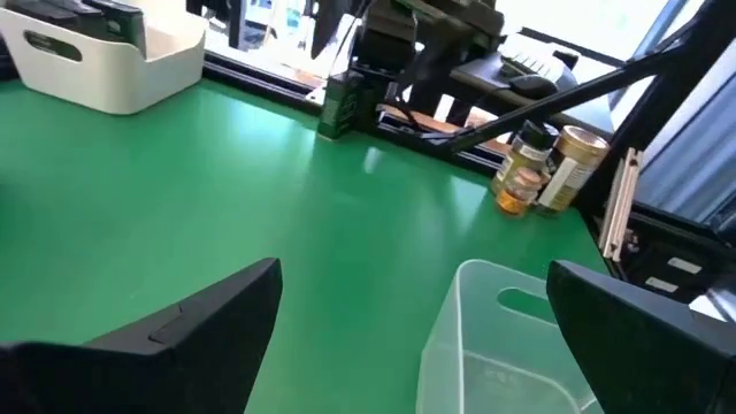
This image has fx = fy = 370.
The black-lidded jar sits 41.3 centimetres from the gripper's fingertips.
